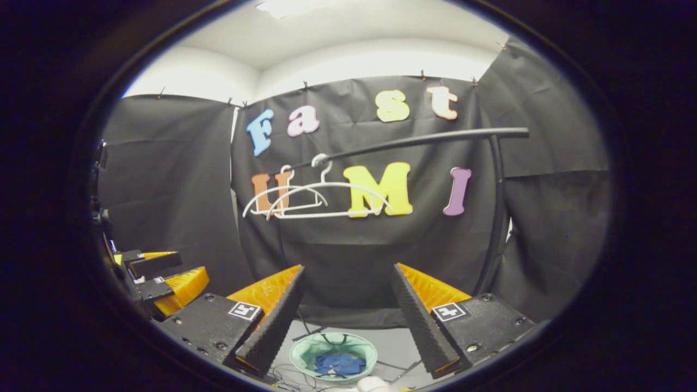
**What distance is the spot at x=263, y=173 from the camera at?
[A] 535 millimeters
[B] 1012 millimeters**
[B] 1012 millimeters

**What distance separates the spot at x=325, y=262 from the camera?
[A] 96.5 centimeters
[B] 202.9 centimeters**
[A] 96.5 centimeters

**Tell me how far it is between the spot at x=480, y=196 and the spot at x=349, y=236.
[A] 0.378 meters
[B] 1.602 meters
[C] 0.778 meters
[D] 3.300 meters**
[C] 0.778 meters

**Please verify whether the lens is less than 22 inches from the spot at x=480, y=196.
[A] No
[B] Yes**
[A] No

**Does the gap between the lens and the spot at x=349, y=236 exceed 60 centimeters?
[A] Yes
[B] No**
[A] Yes

